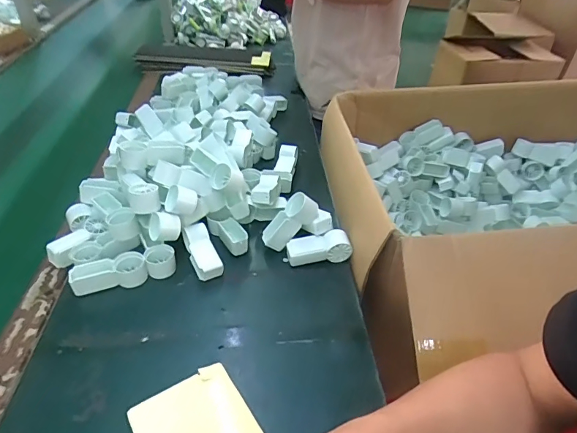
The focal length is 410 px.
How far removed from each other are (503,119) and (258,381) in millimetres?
749

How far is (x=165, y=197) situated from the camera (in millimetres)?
598

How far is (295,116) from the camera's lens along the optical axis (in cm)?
107.5

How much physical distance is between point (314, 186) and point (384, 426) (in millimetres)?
576

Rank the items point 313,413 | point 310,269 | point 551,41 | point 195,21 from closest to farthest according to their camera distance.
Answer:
point 313,413 < point 310,269 < point 195,21 < point 551,41

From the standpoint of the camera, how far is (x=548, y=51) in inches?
86.86

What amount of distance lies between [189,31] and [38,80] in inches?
19.92

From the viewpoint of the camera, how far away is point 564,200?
87.3 centimetres

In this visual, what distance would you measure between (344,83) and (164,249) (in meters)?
0.694

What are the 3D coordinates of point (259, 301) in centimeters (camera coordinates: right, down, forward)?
(-3.8, 11.1, 53.6)

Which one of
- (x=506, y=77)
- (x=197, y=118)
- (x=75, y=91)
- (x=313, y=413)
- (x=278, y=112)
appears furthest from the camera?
(x=506, y=77)

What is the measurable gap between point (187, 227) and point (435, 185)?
54.2cm

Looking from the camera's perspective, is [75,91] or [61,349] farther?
[75,91]

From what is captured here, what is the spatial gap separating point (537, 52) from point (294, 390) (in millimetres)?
2403

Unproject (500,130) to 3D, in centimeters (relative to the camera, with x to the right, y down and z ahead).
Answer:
(46.7, -18.9, 90.5)

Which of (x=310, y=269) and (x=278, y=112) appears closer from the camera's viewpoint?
(x=310, y=269)

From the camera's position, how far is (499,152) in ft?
3.119

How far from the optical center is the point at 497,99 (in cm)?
81.6

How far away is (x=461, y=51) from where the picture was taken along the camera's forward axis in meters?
2.480

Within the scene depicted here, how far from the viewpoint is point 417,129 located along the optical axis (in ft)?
2.971

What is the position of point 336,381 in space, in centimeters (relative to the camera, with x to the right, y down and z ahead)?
(5.3, 18.6, 46.3)

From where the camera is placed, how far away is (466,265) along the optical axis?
484 mm
